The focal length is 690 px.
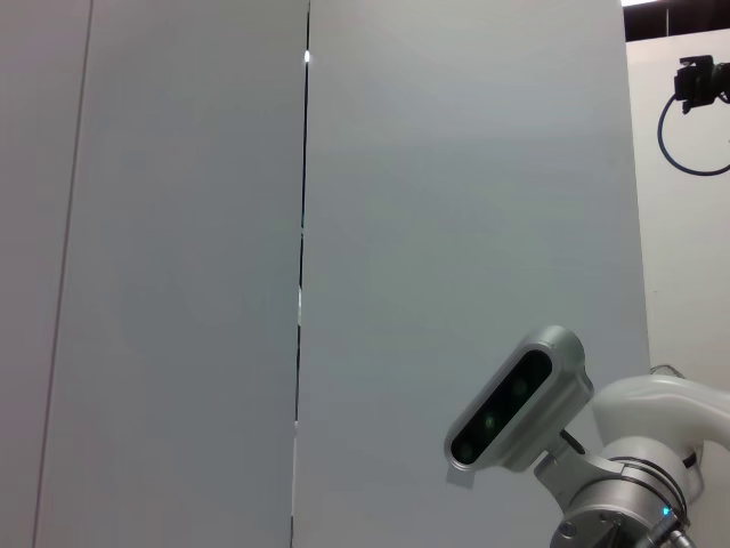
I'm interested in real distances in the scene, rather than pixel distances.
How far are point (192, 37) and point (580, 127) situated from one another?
1.436 ft

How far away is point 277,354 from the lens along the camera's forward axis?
0.807m

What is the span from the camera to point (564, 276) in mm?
773

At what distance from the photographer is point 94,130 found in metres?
0.537

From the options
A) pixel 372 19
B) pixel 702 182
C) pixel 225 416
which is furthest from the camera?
pixel 702 182

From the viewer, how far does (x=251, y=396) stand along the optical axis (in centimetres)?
74.3

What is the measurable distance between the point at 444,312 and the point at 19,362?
1.567 ft

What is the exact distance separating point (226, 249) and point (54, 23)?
27.3 centimetres

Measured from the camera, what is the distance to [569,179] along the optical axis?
79.4 centimetres

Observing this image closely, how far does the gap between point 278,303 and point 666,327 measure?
1.827 meters

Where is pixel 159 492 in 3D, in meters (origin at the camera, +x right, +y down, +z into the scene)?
(-0.165, 0.180, 0.585)

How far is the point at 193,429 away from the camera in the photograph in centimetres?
63.7

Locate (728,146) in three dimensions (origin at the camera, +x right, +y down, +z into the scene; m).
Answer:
(1.189, -0.419, 2.251)

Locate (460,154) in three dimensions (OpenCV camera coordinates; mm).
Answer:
(125, -149, 845)

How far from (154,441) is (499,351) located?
386 mm

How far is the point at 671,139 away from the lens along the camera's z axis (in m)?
2.322

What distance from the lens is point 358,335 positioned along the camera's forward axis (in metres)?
0.837

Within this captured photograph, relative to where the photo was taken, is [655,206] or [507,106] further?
[655,206]

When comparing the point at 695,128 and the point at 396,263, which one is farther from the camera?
the point at 695,128

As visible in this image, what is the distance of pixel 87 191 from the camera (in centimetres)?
52.6

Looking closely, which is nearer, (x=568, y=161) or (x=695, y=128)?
(x=568, y=161)

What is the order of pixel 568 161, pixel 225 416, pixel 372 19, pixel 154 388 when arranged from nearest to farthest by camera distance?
pixel 154 388 < pixel 225 416 < pixel 568 161 < pixel 372 19

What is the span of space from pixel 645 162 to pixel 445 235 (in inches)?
69.76
